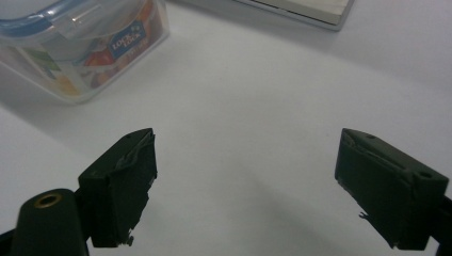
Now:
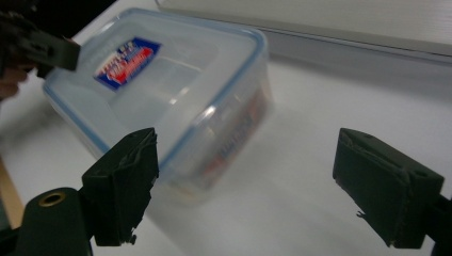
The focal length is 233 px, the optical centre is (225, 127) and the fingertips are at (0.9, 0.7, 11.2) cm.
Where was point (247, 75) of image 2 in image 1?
out of view
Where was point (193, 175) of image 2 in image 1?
[77, 64]
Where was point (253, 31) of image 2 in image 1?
out of view
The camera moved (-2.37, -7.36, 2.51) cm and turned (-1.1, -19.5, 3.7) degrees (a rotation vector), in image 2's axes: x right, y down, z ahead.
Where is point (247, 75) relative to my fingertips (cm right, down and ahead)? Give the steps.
Same point in image 1: out of view, so can't triangulate
Depth by eye: about 13.9 cm
Right of the camera = (x - centre x) * depth / focal length = (247 - 225) * 13.9 / 233 = 1.3 cm
Down from the camera = (y - centre y) * depth / focal length = (75 - 127) * 13.9 / 233 = -3.1 cm
Offset = (right, down, depth) - fingertips = (1.3, -3.1, 13.9) - (0.9, 0.7, 11.2) = (0.4, -3.8, 2.7) cm
Would closing now pinch that exact spot? no
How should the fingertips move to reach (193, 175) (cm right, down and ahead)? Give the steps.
Same point in image 1: (77, 64)
Lens distortion: small
Without the rotation = (77, 64) rotated by (1.1, 19.5, -3.7) degrees = (168, 74)
Parallax in y = 74 - 175 = -101 px
Pixels from centre = 74 - 127 = -53 px
Depth = (focal length * move down - pixels from centre * move ahead) / parallax = (233 * (-7.36) - (-53) * 2.51) / (-101) = (-1714.88 - (-133.03)) / (-101) = -1581.85 / (-101) = 15.7 cm
Right of the camera = (x - centre x) * depth / focal length = (193 - 225) * 15.7 / 233 = -2.2 cm
Down from the camera = (y - centre y) * depth / focal length = (175 - 127) * 15.7 / 233 = 3.2 cm
Offset = (right, down, depth) - fingertips = (-2.2, 3.2, 15.7) - (0.9, 0.7, 11.2) = (-3.1, 2.5, 4.5) cm
Would closing now pinch that exact spot? no
